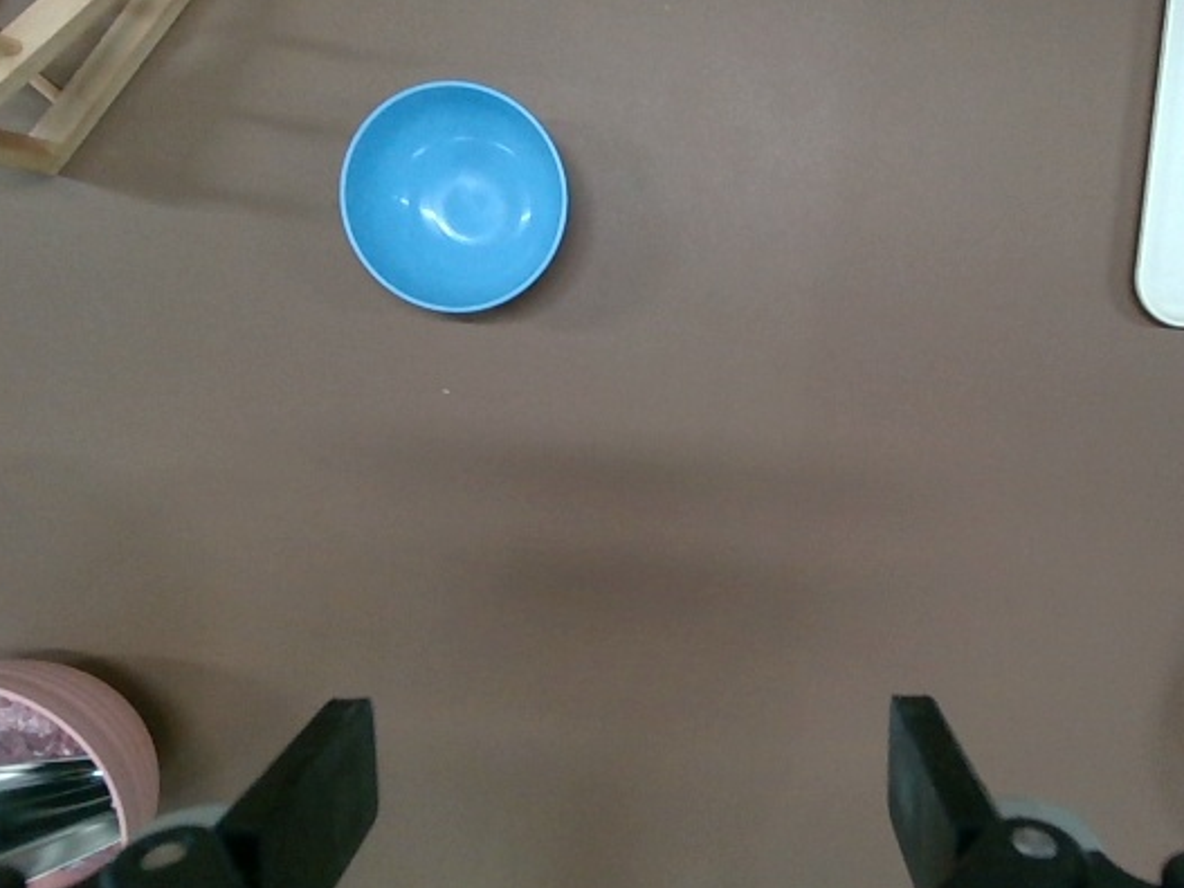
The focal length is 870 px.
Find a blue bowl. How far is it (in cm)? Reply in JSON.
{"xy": [454, 185], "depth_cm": 54.8}
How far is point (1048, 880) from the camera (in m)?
0.096
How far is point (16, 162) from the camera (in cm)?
52.1
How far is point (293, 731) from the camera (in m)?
0.608
